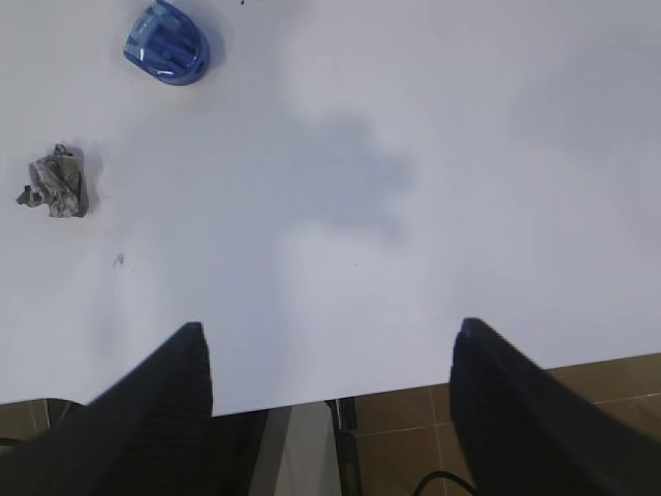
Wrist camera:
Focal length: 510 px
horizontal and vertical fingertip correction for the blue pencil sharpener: left: 8 cm and up: 5 cm
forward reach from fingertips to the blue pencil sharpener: 18 cm
